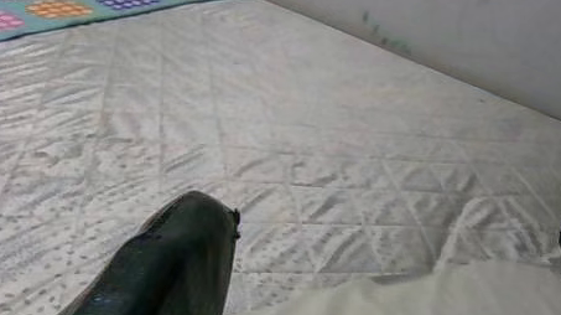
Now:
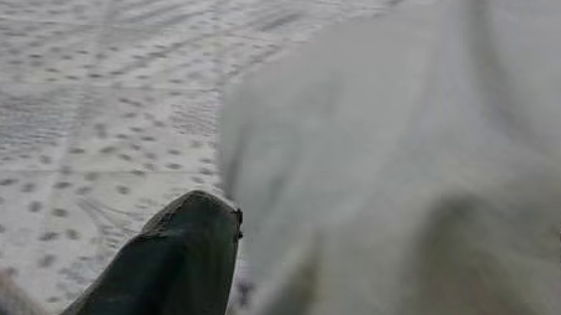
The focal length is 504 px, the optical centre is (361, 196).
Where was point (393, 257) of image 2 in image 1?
out of view
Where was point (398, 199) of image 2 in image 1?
out of view
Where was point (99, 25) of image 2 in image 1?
out of view
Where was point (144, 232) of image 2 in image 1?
on the gripper
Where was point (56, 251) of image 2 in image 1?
out of view
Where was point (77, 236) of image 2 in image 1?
out of view
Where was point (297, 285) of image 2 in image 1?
out of view
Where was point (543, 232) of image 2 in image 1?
out of view
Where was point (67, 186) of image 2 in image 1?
out of view
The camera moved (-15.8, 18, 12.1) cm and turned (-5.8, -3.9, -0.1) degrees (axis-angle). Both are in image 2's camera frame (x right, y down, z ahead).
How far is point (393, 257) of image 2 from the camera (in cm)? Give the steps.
Same point in image 1: out of view, so can't triangulate
Depth by eye ≈ 11.6 cm
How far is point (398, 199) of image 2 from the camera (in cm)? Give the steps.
Same point in image 1: out of view, so can't triangulate
Depth by eye ≈ 12.5 cm
